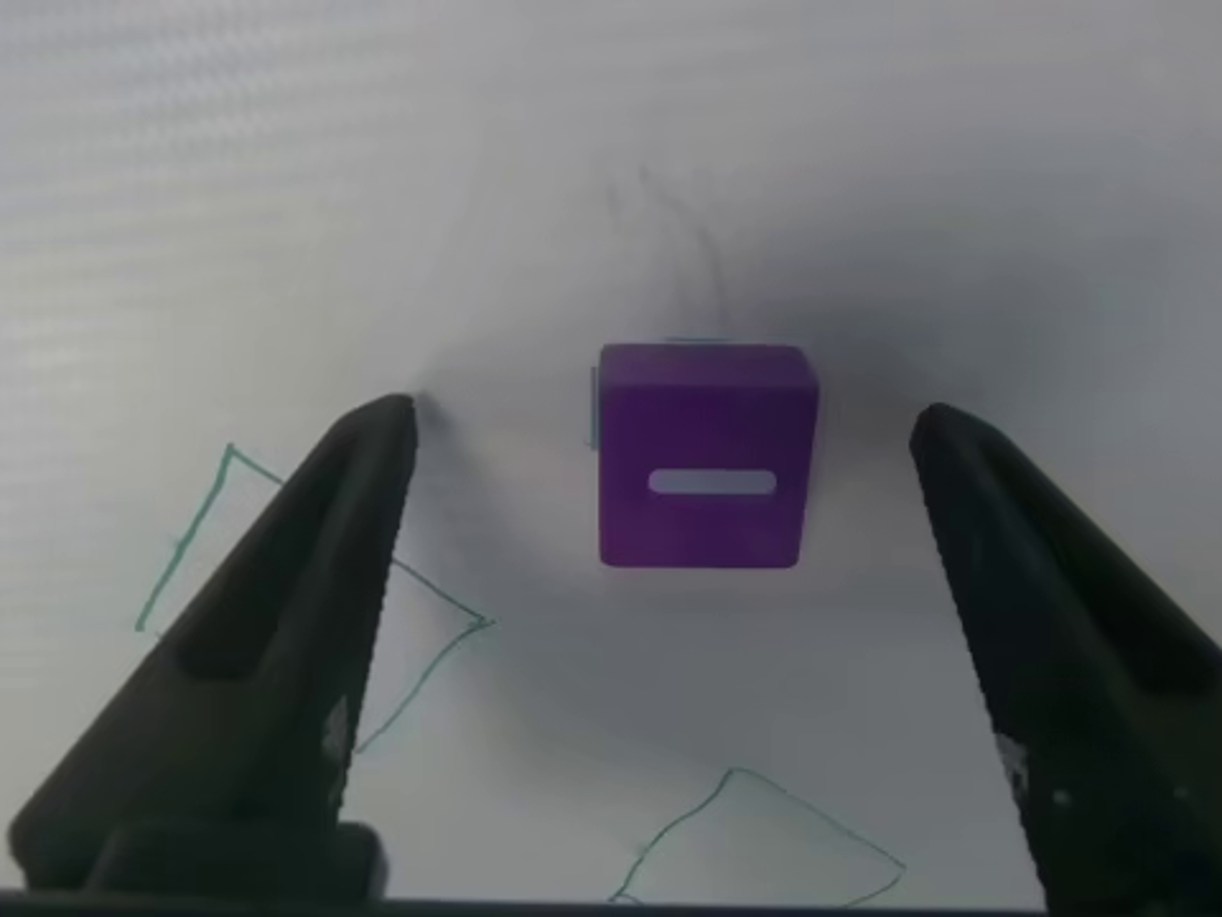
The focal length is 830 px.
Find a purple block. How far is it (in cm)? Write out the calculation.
Position in the image: (709, 406)
Opposite edges: (709, 345), (709, 566)
Size in pixels = 566 - 345 = 221 px
Physical size: about 3.2 cm
Distance from the camera = focal length * physical size / size in pixels = 830 * 3.2 / 221 = 12.0 cm
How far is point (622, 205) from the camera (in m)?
0.113
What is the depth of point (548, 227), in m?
0.115
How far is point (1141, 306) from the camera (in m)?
0.118
